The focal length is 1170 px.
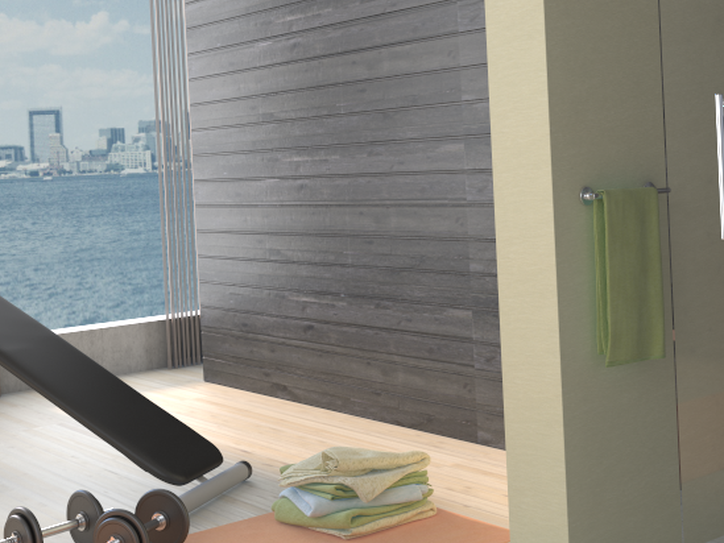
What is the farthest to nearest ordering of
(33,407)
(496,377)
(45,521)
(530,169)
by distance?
(33,407)
(496,377)
(45,521)
(530,169)

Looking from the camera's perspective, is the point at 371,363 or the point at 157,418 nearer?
the point at 157,418

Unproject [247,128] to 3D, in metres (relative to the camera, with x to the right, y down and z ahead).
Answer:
(-0.53, -0.67, 5.41)

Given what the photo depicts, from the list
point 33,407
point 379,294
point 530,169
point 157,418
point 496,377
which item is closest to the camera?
point 530,169

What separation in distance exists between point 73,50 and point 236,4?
2997cm

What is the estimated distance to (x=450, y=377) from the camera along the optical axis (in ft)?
14.6

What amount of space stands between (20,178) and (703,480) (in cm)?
3333

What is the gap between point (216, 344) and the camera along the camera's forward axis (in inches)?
229

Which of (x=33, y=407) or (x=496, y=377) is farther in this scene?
(x=33, y=407)

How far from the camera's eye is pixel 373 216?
4733 millimetres

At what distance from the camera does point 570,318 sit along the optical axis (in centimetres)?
283

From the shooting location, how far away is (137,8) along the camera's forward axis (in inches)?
1339

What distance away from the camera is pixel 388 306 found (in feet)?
15.5

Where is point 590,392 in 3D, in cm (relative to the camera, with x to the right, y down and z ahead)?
(56, 29, 288)

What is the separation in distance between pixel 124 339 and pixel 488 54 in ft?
12.5

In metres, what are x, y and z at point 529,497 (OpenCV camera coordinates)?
(0.41, 0.56, 2.94)

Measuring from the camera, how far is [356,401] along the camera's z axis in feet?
16.2

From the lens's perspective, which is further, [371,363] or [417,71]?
[371,363]

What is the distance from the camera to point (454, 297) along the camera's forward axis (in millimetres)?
4399

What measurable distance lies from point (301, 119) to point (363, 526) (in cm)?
222

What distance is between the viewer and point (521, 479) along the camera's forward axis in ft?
9.71

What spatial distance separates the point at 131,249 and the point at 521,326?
32.5 m

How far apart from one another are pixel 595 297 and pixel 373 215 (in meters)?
1.94
